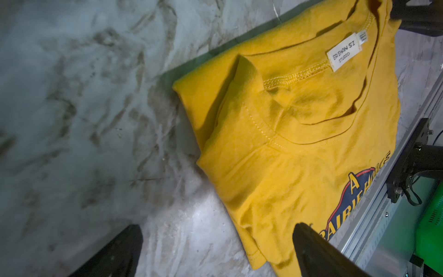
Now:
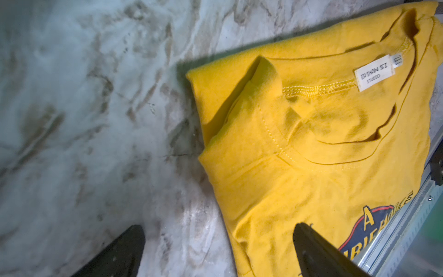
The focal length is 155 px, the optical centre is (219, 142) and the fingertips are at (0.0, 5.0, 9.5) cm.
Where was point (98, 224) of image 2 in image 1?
[49, 255]
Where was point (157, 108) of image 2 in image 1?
[124, 133]
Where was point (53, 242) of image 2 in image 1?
out of view
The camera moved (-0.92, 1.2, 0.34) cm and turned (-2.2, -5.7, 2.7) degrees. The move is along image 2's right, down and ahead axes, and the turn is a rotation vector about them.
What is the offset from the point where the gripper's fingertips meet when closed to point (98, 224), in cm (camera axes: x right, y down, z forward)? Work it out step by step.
Same point in image 1: (49, 255)
Lens distortion: small
Corrected for the turn = (49, 255) rotated by (2.2, 5.7, -2.7) degrees = (88, 243)
Disparity in y = 243 - 224 = 19 px
Pixels from centre = 243 - 142 = 101 px
Depth = (focal length × move down - pixels from centre × move ahead) / disparity = (155 × 1.2 - 101 × 0.34) / 19 = (186 - 34.34) / 19 = 151.66 / 19 = 8.0 cm
Right of the camera ≈ -6.2 cm
Down from the camera ≈ 4.0 cm
From the fingertips = (right, down, depth) - fingertips = (-6.2, 4.0, 8.0) - (0.0, 5.0, 9.5) = (-6.2, -1.0, -1.5) cm
Between the fingers? no
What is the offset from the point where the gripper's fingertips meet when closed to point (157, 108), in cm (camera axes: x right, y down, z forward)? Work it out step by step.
Same point in image 1: (124, 133)
Lens distortion: small, but non-square pixels can throw off triangulation
Depth ≈ 8.9 cm
Right of the camera ≈ -3.6 cm
Down from the camera ≈ -1.8 cm
From the fingertips = (right, down, depth) - fingertips = (-3.6, -1.8, 8.9) - (0.0, 5.0, 9.5) = (-3.6, -6.8, -0.6) cm
Between the fingers? no
